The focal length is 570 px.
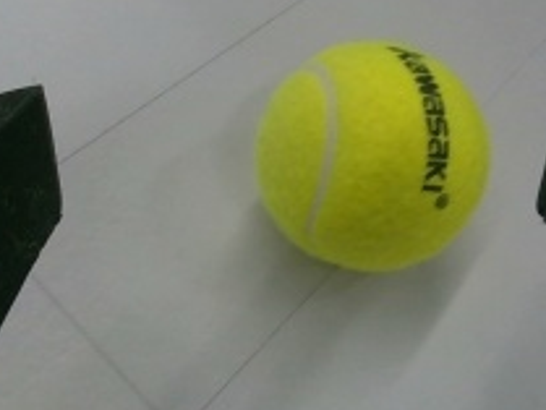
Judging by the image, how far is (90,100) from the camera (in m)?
0.21

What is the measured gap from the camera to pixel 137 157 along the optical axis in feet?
0.65

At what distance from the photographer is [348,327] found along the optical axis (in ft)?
0.58

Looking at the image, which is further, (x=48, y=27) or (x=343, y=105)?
(x=48, y=27)

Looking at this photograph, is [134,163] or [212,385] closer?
[212,385]

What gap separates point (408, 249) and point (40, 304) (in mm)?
107

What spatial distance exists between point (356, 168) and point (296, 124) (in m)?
0.02

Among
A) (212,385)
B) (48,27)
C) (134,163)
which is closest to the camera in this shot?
(212,385)

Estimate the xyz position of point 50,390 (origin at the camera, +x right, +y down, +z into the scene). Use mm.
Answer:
(-61, 50, 157)

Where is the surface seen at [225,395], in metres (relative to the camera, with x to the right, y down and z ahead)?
(-0.013, 0.053, 0.162)

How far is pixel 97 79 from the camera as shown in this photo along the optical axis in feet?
0.70

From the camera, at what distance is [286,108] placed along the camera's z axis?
0.500 ft

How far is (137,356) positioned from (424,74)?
0.365 feet

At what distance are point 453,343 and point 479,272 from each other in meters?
0.03

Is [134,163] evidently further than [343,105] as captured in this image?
Yes

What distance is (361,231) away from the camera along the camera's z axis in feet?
0.48

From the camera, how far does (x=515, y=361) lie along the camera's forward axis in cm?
17.6

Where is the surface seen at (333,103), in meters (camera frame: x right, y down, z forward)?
(0.015, -0.026, 0.144)

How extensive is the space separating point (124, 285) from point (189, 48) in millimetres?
104

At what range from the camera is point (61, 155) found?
195 mm

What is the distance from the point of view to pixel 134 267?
17.8 centimetres

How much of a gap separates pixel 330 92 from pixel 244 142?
0.07 metres

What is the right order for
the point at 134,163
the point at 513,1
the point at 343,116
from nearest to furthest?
the point at 343,116, the point at 134,163, the point at 513,1
